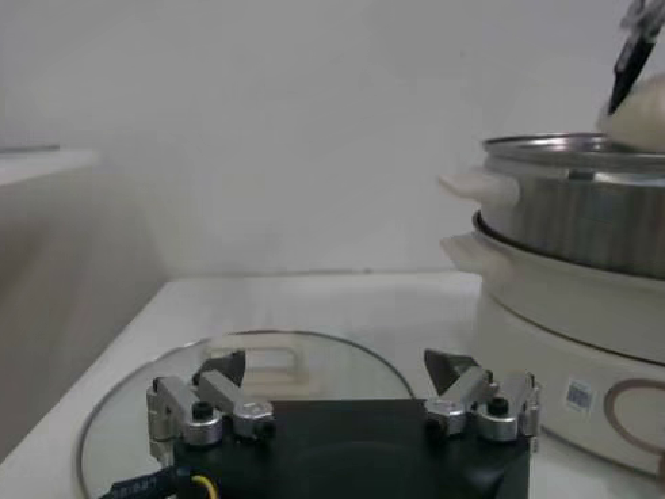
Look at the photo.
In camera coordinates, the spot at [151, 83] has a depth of 62.8 cm.
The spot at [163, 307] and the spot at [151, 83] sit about 32.0 cm from each other.
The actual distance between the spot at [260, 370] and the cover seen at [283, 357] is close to 2.2 cm.
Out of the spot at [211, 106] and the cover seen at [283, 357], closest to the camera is the cover seen at [283, 357].
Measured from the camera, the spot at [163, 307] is 60.7 cm away.
